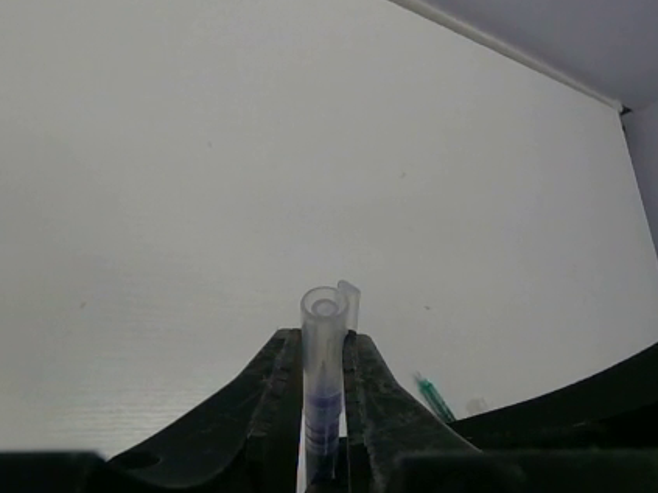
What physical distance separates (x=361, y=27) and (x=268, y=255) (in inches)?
10.43

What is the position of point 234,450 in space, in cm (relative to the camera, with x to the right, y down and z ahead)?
(-1.2, 2.6, 7.7)

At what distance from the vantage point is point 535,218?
0.640 metres

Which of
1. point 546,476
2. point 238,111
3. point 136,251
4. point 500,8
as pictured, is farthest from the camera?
point 500,8

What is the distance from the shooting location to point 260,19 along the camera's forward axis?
49.3 cm

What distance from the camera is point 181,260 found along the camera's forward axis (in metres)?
0.380

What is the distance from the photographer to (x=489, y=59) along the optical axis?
69.0 centimetres

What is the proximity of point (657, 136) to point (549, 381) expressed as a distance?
1.626 feet

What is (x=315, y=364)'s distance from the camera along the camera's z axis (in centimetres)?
15.1

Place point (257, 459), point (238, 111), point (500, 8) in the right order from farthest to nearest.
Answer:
point (500, 8) → point (238, 111) → point (257, 459)

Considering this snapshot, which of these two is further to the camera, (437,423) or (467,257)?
(467,257)

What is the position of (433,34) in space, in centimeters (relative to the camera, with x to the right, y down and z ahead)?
(10.8, -21.8, 63.5)

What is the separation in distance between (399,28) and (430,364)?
33.2 cm

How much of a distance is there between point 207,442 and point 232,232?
334 mm

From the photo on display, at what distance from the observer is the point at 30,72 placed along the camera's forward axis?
0.363 m

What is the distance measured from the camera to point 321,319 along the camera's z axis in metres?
0.140

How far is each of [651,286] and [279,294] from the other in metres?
0.560

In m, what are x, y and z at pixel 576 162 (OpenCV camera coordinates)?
(0.302, -0.102, 0.738)

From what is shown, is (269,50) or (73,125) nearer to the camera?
(73,125)

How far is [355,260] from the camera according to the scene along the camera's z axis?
466 mm

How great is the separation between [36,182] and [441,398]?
1.048ft

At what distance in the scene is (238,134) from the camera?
441mm

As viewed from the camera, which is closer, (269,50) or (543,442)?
(543,442)
